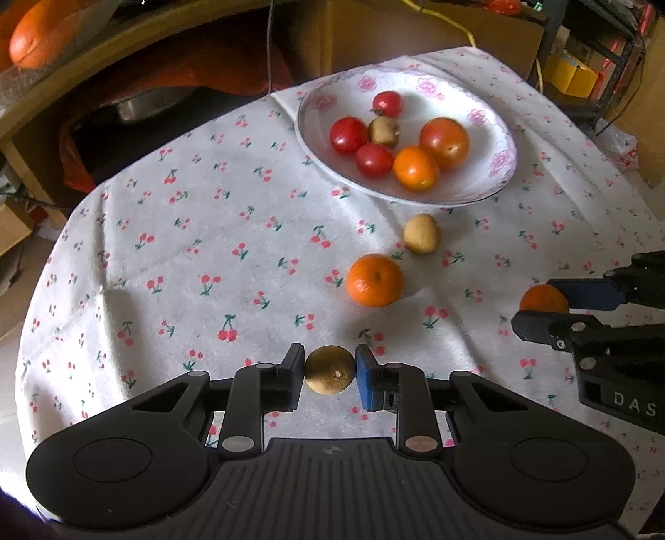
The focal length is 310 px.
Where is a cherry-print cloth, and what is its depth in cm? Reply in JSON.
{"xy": [199, 249], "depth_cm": 20.4}
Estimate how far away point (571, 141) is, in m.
0.261
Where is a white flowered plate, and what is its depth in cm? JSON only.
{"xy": [494, 124], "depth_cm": 22.1}
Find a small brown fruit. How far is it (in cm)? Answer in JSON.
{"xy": [330, 369], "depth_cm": 13.5}
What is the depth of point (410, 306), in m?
0.186
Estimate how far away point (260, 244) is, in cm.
20.7
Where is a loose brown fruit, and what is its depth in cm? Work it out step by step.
Location: (421, 233)
Endpoints: (418, 214), (424, 254)
Apparent span = sqrt((424 - 418)^2 + (254 - 214)^2) = 40 px
True span ≈ 2.6 cm
Distance = focal length * true span / apparent span = 310 * 2.6 / 40 = 20.1 cm
